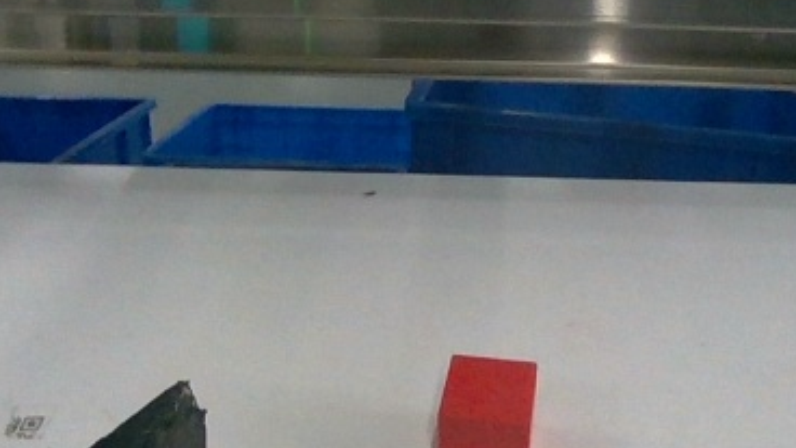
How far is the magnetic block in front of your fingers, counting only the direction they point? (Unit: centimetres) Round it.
17 centimetres in the pointing direction.
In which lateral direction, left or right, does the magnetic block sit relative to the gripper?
Hmm, left.
